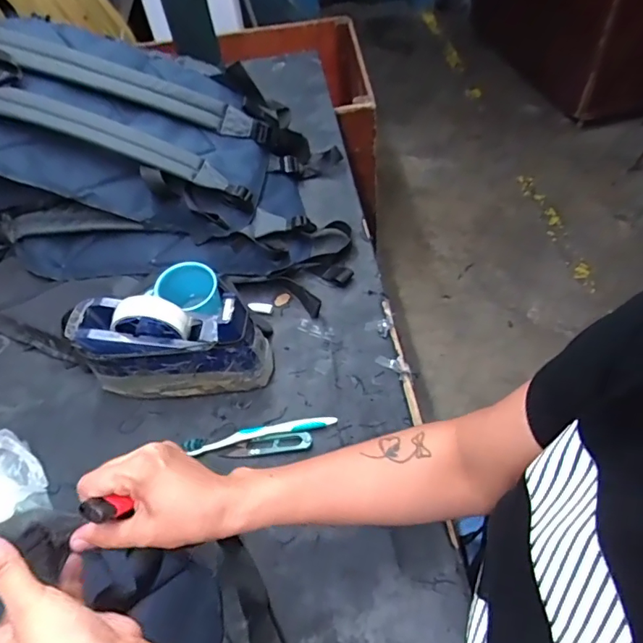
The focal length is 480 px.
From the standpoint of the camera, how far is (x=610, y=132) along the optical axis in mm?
2244

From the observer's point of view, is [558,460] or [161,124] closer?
[558,460]

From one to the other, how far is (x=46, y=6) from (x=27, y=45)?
110.8 centimetres

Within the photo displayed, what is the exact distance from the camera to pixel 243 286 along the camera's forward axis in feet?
2.215

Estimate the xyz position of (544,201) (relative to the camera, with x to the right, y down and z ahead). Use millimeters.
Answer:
(932, -502, 2007)

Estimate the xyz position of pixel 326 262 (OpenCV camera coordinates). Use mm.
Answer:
(8, -86, 702)

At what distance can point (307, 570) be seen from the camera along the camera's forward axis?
17.90 inches

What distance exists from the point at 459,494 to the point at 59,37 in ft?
2.751

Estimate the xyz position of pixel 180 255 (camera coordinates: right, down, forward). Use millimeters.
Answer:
(-198, -93, 673)

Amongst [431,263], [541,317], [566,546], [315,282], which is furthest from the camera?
[431,263]

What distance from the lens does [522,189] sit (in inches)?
79.31

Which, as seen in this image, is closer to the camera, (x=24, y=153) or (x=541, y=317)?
(x=24, y=153)

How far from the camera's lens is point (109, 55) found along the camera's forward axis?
0.740 m

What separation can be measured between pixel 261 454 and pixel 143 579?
16.1 centimetres

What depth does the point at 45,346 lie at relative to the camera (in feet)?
2.115

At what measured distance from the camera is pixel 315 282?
2.223ft

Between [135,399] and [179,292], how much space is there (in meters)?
0.148

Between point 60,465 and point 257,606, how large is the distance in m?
0.277

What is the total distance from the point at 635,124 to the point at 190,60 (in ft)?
7.470

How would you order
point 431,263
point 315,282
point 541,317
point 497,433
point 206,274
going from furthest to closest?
point 431,263 → point 541,317 → point 315,282 → point 206,274 → point 497,433

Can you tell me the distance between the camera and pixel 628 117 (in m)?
2.251

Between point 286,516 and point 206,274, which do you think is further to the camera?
point 206,274

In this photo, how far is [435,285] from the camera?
1.719 m
